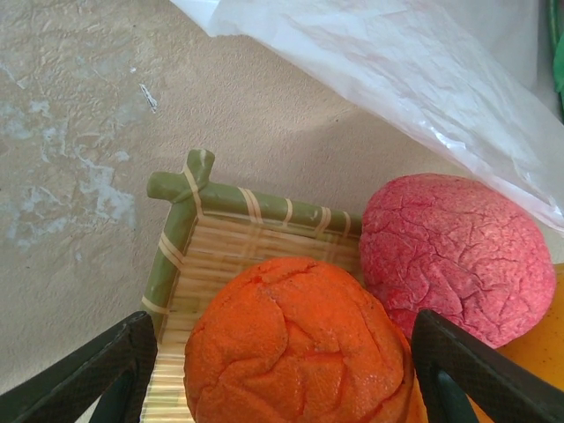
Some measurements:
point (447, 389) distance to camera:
80mm
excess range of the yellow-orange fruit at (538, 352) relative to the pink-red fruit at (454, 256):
23mm
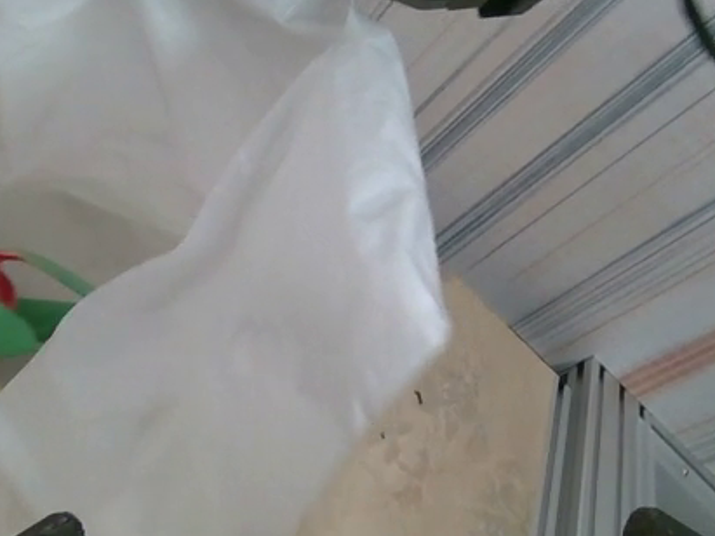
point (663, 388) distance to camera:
648mm
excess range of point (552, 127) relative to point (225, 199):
406mm
